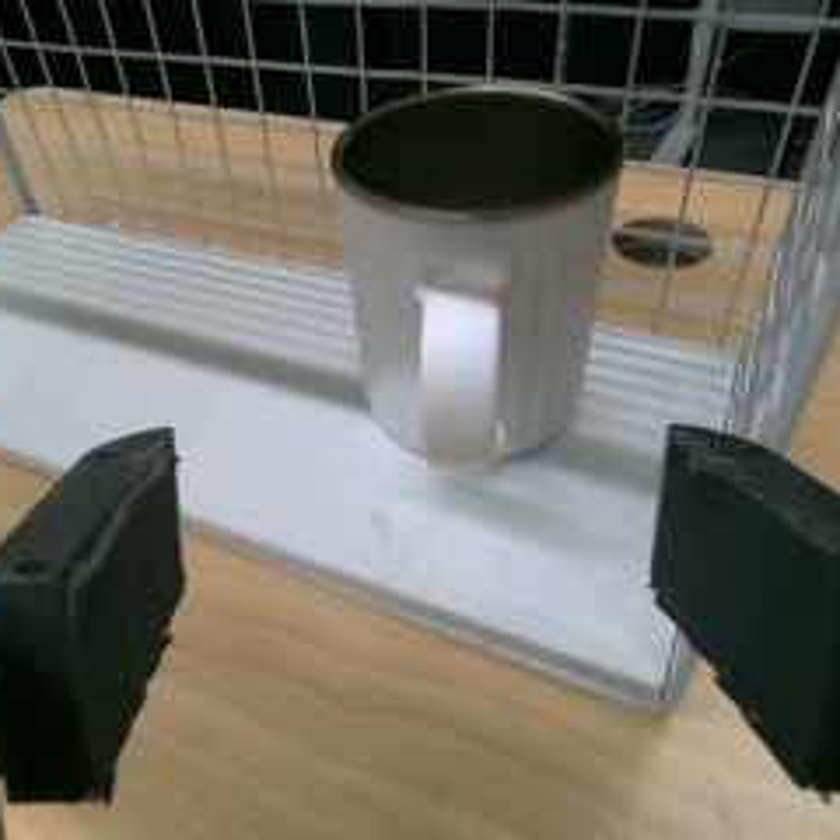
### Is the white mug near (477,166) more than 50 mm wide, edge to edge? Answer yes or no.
yes

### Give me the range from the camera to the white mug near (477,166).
0.267 m

